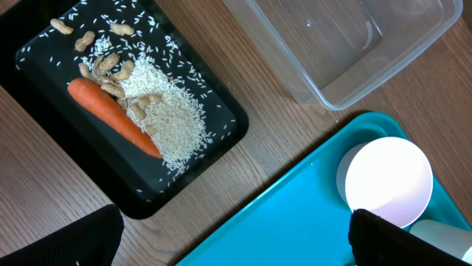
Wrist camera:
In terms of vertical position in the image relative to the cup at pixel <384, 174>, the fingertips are further down.
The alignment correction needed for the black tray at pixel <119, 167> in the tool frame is 15 cm to the left and 10 cm down.
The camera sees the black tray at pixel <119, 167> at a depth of 31 cm.
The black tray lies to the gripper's left.
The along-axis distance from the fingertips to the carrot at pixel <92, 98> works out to 20 cm.
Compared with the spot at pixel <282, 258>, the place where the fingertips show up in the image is higher.
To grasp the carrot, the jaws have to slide left.
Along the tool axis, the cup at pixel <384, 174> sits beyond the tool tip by 20 cm.
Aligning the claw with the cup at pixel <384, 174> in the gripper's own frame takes 21 cm to the right and 12 cm down.
